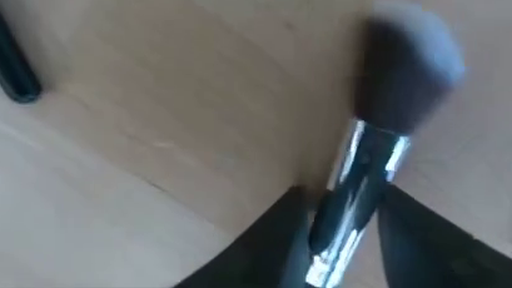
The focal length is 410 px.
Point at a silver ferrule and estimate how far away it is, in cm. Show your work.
Location: (371, 155)
Endpoints: (307, 281), (383, 130)
Size in pixels = sqrt((383 - 307)^2 + (281 - 130)^2) = 169 px
Real size: about 4.4 cm
Depth = focal length * real size / size in pixels = 410 * 4.4 / 169 = 10.7 cm
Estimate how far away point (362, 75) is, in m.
0.10
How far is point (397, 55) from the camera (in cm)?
10.1
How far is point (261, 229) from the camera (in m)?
0.08
